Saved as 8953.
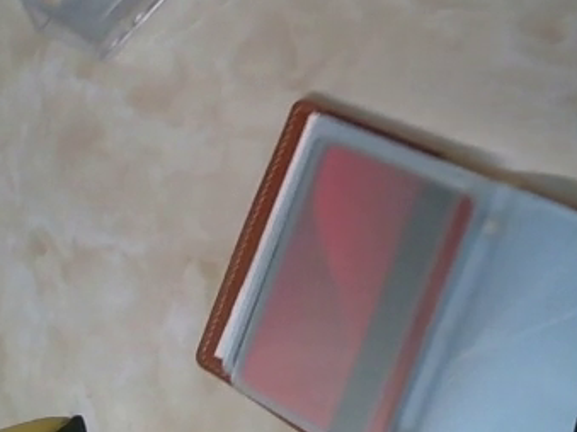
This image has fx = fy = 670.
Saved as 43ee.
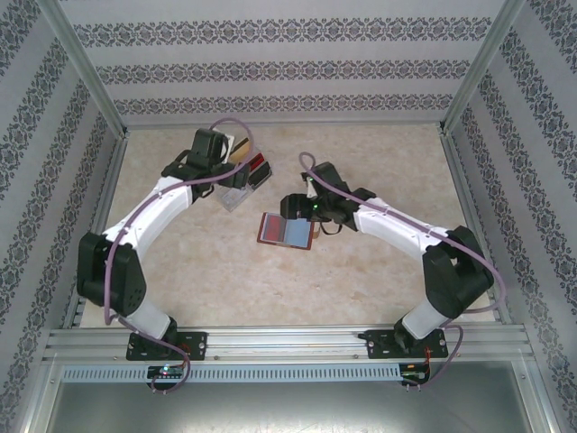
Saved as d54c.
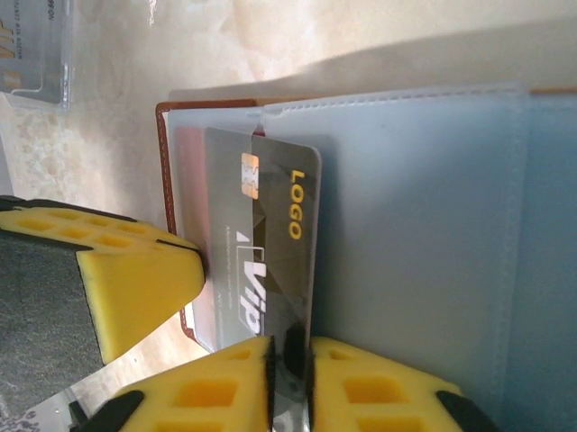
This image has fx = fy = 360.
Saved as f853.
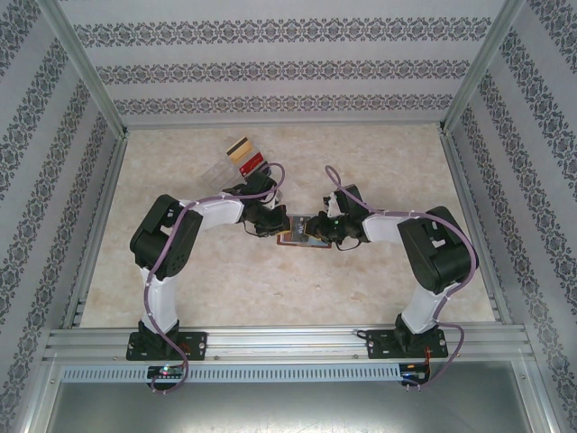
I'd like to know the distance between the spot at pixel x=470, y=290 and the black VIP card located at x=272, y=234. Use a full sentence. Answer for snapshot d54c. Measured in 3D, the distance from the spot at pixel x=470, y=290 to the black VIP card located at x=272, y=234 is 1.9 inches.
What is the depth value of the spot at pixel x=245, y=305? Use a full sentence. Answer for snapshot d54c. Measured from the camera, the spot at pixel x=245, y=305 is 4.2 inches away.
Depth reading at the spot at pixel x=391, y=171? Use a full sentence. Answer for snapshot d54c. The range from the camera to the spot at pixel x=391, y=171 is 2.7 inches.
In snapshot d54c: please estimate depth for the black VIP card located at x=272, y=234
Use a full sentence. The distance between the lens and the black VIP card located at x=272, y=234 is 3.6 inches.
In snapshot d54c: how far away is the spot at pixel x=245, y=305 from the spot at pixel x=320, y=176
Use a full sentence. The spot at pixel x=245, y=305 lies at a distance from the spot at pixel x=320, y=176 of about 2.0 inches.
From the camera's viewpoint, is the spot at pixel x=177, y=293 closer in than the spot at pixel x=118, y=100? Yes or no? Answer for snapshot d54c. yes
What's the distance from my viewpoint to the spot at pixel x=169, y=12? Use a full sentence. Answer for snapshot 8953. The spot at pixel x=169, y=12 is at a depth of 10.7 inches.
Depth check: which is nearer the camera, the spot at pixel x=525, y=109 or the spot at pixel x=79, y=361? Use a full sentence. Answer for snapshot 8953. Of the spot at pixel x=79, y=361 and the spot at pixel x=525, y=109, the one nearer the lens is the spot at pixel x=525, y=109.
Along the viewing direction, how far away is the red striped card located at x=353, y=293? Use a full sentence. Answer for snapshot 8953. From where the picture was taken, the red striped card located at x=353, y=293 is about 8.3 inches away.
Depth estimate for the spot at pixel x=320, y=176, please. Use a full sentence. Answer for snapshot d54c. The estimated depth of the spot at pixel x=320, y=176 from the camera is 3.0 inches.
